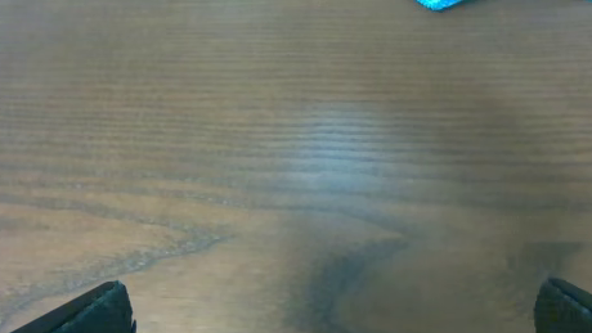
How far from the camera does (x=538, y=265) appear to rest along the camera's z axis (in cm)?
17.9

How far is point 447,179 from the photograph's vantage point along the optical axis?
201 millimetres

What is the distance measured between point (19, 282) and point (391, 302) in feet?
0.540

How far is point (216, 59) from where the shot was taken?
247 millimetres

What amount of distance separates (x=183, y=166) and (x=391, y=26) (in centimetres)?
14.7

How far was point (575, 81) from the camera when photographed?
0.221 metres

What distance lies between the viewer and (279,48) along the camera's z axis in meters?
0.247

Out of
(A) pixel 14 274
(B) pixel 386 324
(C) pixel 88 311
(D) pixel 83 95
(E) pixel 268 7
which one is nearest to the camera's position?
(C) pixel 88 311

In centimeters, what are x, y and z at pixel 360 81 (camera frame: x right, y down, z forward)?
(3.7, -4.8, 23.2)

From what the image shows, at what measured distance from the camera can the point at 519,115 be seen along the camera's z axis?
21.4 centimetres

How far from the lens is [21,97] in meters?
0.244

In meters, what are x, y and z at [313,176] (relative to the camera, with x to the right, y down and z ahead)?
(0.009, 0.005, 0.207)

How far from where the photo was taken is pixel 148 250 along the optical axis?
197 millimetres

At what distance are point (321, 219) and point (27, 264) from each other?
13.5cm

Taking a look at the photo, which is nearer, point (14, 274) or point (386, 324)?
point (386, 324)

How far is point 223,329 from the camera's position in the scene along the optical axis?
17.8 cm

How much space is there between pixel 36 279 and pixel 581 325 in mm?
208

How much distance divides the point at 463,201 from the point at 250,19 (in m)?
0.166

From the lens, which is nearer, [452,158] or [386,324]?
[386,324]

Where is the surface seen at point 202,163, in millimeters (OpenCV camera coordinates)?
(-47, -1, 215)

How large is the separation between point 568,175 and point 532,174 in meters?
0.018

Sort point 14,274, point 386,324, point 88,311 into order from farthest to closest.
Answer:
point 14,274 → point 386,324 → point 88,311

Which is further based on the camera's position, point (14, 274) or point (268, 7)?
point (268, 7)
